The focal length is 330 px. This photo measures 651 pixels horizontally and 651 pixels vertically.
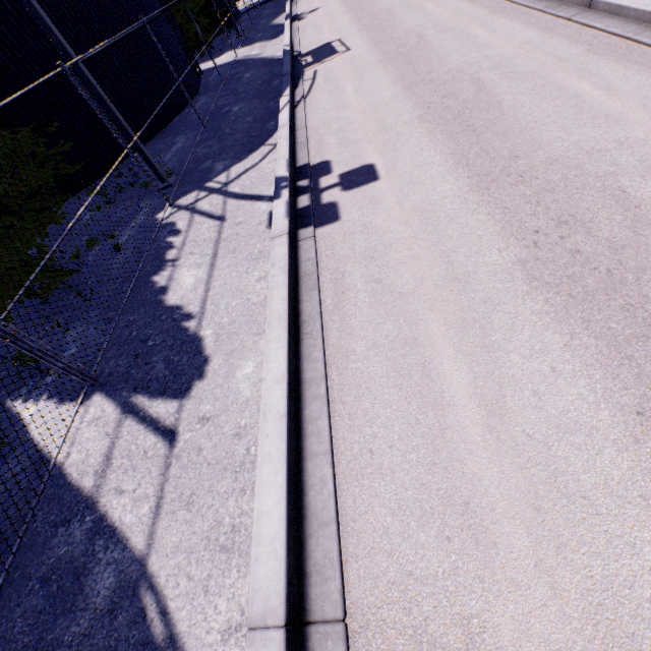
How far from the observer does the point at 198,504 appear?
375 cm

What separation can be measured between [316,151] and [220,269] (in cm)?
387

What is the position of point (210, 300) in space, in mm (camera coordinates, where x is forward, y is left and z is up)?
(6023, 2136, 461)

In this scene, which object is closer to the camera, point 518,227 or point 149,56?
point 518,227

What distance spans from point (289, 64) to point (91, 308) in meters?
12.1

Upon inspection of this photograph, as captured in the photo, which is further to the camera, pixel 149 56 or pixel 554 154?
pixel 149 56

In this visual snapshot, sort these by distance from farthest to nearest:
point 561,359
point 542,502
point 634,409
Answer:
point 561,359
point 634,409
point 542,502

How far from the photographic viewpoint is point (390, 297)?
172 inches

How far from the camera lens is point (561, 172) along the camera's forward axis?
4711 mm

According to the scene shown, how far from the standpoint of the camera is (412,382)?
3551 millimetres

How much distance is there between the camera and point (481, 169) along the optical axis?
5363mm

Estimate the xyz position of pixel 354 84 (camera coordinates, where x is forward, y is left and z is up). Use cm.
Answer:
(977, -87, 722)

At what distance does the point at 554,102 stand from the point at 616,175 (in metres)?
2.48

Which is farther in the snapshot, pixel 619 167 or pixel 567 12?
pixel 567 12

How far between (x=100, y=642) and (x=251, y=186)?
27.6ft

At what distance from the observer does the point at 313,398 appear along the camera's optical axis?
3760mm

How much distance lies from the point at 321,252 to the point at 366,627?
4612 mm

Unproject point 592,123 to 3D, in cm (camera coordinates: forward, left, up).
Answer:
(513, -421, 318)

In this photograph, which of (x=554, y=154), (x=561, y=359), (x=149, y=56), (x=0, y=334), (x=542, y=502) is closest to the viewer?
(x=542, y=502)

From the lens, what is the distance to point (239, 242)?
6.91 metres

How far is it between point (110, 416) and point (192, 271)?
3.13 meters

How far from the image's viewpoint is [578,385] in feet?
9.86

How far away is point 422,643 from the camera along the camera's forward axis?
2.35m
